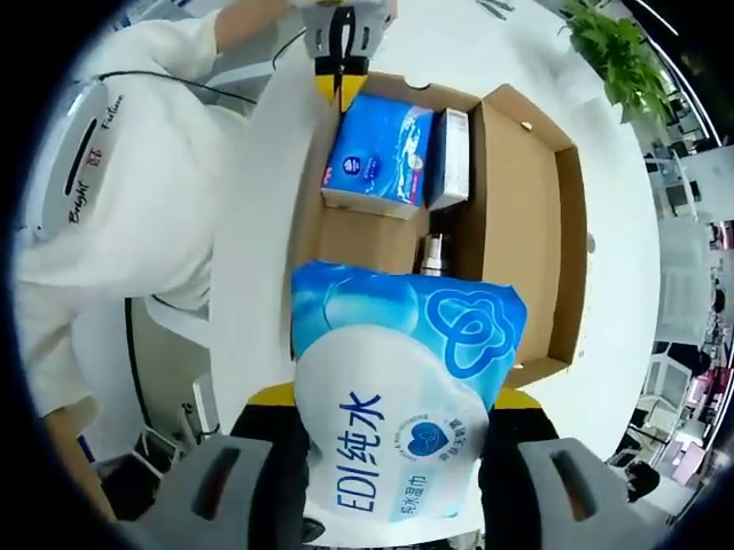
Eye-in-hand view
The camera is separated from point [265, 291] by 25.6 cm.
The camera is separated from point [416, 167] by 22.1 cm.
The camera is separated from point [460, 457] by 6.7 cm.
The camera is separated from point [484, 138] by 20.1 cm.
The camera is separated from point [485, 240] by 19.7 cm.
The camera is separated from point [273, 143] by 25.5 cm.
